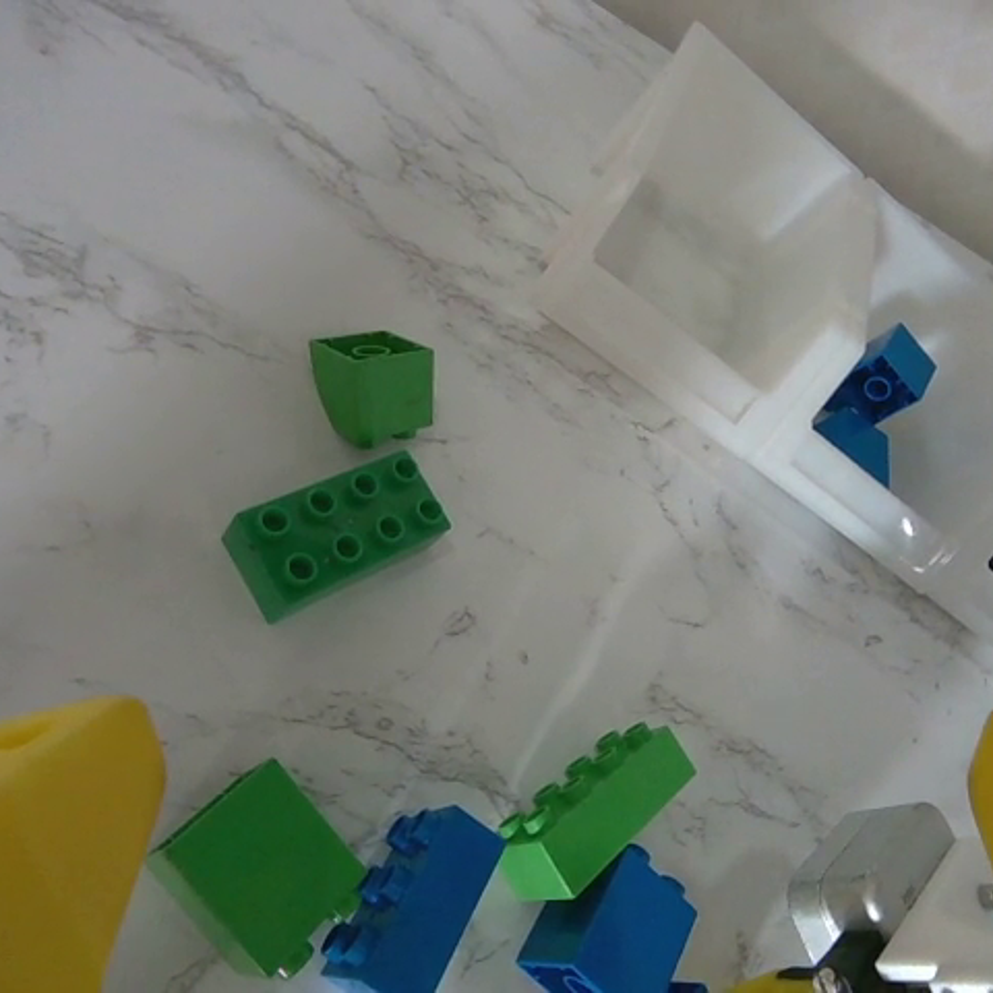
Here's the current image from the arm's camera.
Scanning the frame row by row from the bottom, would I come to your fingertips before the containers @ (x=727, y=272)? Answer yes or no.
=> Yes
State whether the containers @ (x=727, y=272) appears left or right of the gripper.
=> right
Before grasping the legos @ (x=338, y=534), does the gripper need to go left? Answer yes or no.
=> Yes
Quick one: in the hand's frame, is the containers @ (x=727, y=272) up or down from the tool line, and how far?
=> Down 4.5 cm
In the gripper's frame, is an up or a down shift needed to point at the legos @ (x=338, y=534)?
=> Down
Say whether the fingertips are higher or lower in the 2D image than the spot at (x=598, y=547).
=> Lower
